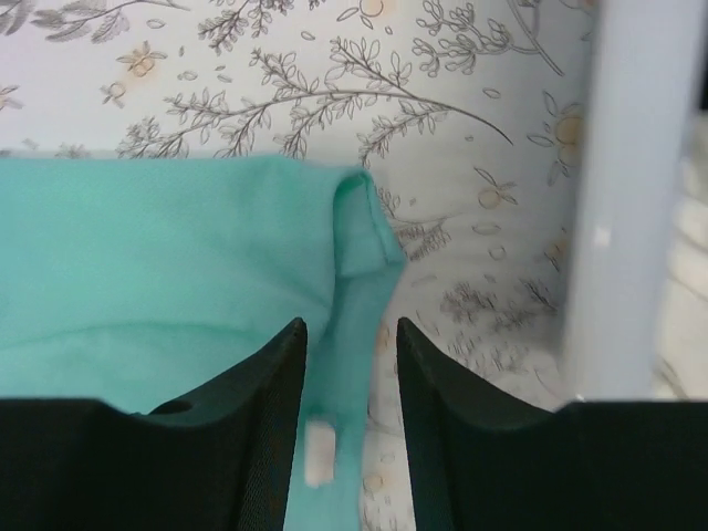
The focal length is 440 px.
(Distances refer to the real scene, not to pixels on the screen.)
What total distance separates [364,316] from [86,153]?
0.134 meters

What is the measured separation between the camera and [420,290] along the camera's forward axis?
18.5cm

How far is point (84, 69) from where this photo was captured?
17.5cm

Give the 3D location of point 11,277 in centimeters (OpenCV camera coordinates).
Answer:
(-14.4, 0.3, 18.0)

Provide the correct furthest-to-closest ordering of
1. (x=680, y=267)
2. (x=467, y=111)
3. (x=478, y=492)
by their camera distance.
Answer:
(x=467, y=111)
(x=680, y=267)
(x=478, y=492)

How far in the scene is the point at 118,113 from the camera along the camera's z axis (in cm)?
17.7

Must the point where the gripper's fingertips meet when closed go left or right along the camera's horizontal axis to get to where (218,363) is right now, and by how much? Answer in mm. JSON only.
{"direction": "left", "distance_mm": 56}

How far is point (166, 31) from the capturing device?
0.172 meters

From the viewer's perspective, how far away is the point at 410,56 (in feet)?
0.565

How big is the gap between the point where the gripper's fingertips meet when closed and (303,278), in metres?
0.036

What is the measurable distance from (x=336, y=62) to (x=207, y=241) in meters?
0.089

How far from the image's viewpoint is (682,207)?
11.1 centimetres

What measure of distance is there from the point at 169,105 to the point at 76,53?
0.042 meters

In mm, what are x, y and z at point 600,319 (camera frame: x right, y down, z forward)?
(46, 9, 80)

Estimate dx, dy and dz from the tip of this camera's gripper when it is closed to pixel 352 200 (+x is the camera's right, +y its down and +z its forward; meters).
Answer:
(0.001, -0.047, 0.025)

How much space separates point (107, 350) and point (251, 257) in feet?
0.245

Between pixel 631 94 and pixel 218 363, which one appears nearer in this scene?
pixel 631 94

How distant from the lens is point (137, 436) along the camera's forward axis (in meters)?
0.041

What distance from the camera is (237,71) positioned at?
0.570 feet

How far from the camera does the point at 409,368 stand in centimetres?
10.9

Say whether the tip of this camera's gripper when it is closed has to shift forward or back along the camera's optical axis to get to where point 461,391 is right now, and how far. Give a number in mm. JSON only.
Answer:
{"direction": "back", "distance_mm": 65}

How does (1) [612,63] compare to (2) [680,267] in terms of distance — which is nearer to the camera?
(1) [612,63]

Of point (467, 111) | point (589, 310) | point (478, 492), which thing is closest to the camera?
point (478, 492)

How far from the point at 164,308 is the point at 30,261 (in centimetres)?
5.9

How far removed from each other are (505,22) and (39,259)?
0.696 ft

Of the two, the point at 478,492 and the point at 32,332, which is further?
the point at 32,332

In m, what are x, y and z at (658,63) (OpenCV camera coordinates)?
(0.052, -0.035, 0.073)
